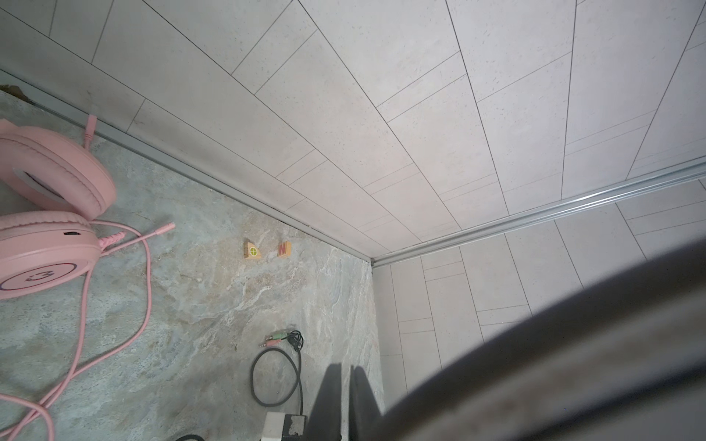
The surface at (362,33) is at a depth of 30.8 cm.
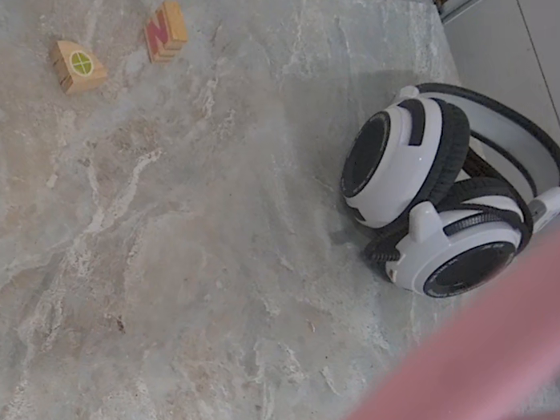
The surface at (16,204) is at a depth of 31.2 cm.
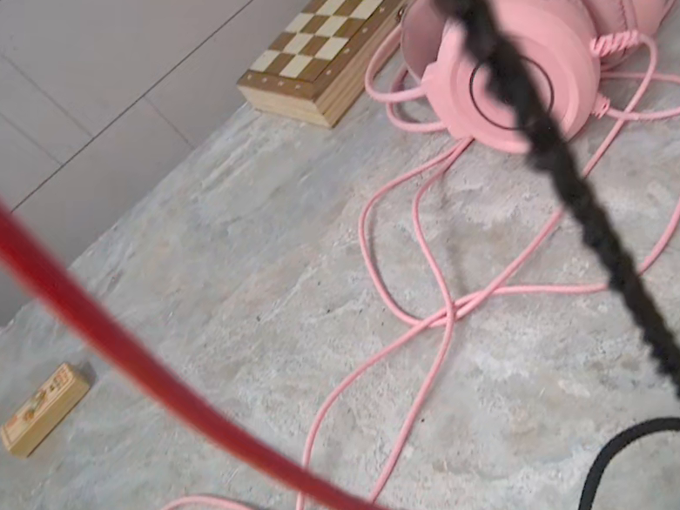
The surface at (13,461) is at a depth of 49.0 cm.
